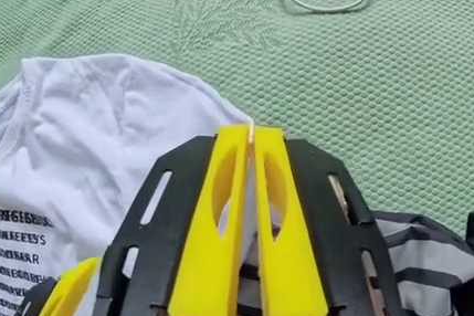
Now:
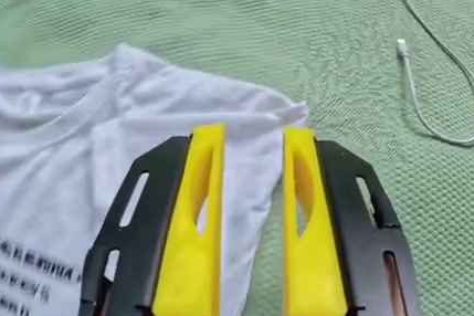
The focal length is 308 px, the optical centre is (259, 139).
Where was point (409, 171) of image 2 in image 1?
[284, 52]
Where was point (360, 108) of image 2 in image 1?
[236, 10]
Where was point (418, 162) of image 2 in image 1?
[296, 41]
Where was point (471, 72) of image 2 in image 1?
out of view
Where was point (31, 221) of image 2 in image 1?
[23, 183]
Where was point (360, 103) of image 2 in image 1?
[236, 5]
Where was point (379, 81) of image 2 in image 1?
out of view
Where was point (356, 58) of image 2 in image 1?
out of view
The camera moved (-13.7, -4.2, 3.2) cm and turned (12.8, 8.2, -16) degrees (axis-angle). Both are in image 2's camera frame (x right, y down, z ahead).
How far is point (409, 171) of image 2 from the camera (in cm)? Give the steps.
Same point in image 1: (284, 52)
Lens distortion: too large to triangulate
Estimated depth: about 25.7 cm
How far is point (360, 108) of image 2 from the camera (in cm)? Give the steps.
Same point in image 1: (236, 10)
Lens distortion: too large to triangulate
Estimated depth: about 28.6 cm
